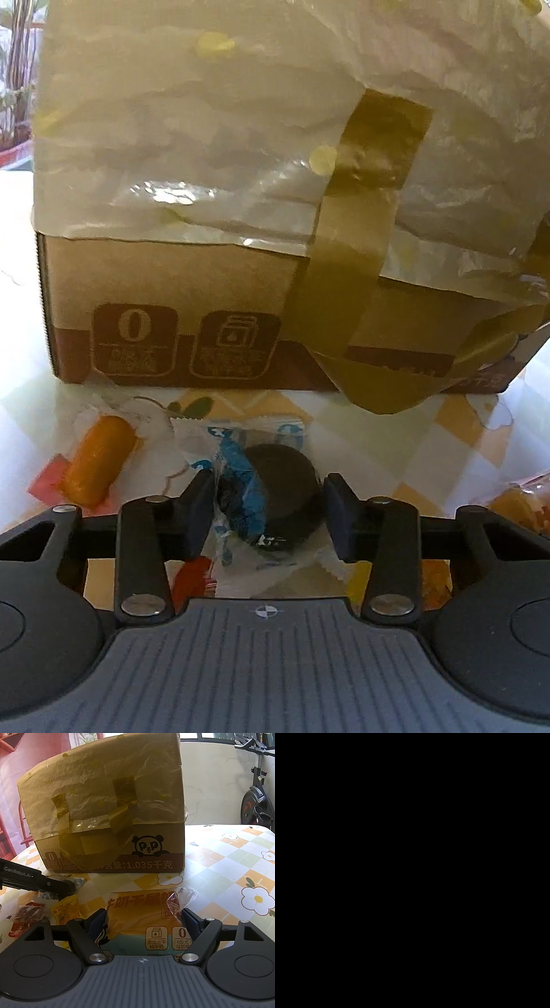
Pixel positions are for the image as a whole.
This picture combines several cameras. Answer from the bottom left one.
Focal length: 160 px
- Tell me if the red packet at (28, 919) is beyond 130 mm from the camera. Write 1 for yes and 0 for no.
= 1
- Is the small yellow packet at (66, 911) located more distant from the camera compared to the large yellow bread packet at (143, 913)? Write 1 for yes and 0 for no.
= 1
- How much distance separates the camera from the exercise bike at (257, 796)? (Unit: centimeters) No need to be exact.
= 84
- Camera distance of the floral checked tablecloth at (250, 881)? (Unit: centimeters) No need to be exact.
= 19
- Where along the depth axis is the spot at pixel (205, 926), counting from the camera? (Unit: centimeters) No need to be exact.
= 9
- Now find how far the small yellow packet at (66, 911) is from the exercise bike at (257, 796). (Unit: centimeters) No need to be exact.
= 134
